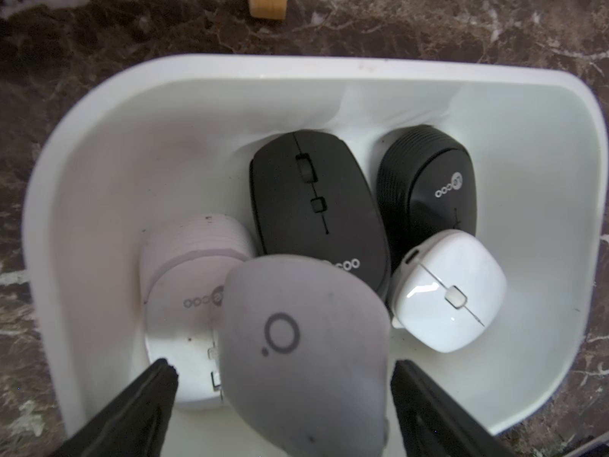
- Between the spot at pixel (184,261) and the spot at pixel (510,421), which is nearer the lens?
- The spot at pixel (184,261).
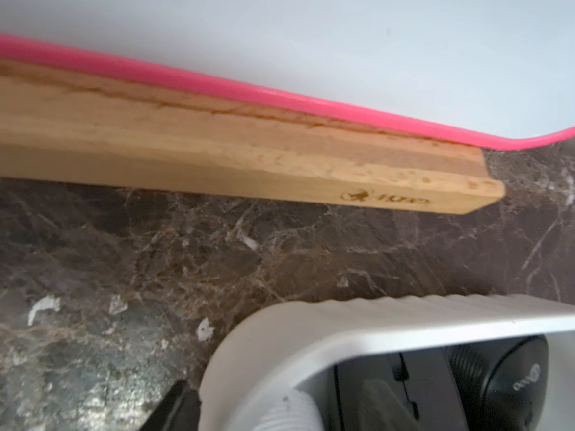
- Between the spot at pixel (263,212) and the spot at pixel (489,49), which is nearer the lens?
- The spot at pixel (489,49).
